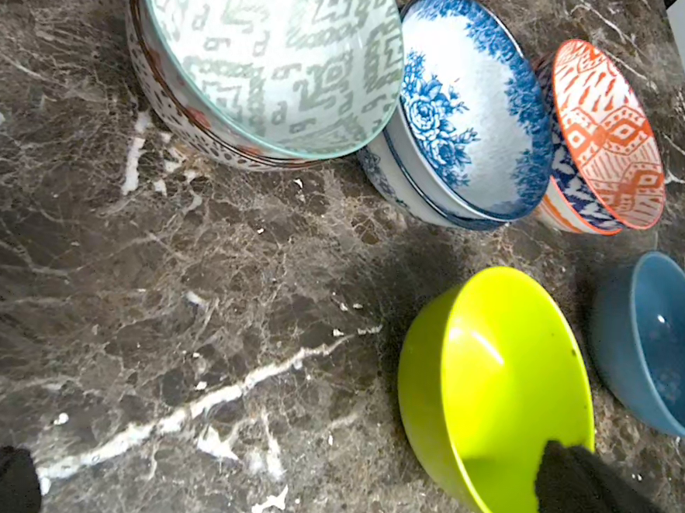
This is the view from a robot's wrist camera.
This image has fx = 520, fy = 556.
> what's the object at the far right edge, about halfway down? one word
Bowl
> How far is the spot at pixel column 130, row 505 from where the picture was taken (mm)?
197
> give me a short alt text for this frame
Colorful bowls, some stacked, on a dark marbled countertop seen from a gripper camera.
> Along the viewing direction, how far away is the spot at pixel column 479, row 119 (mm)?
313
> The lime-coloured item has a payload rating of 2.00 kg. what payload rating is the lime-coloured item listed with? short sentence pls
The lime-coloured item is rated for a payload of 2.00 kg.
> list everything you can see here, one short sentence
There are several patterned and plain bowls on a brown marbled surface, with dark gripper tips at the bottom edge.
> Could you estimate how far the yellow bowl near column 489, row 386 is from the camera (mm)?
313
